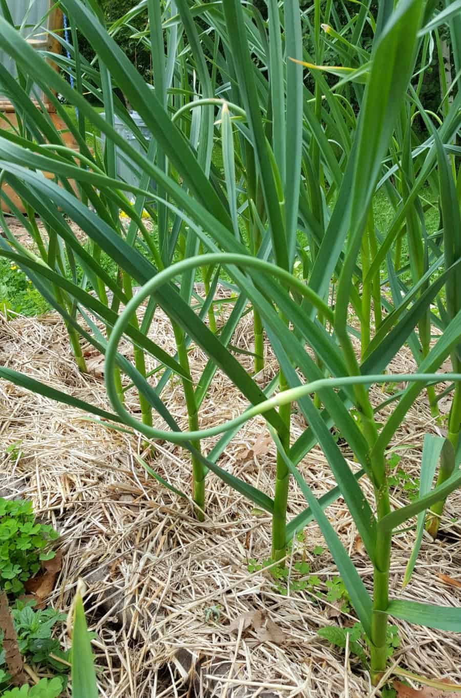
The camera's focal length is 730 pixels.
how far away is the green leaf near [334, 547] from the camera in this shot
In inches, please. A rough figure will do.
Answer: 24
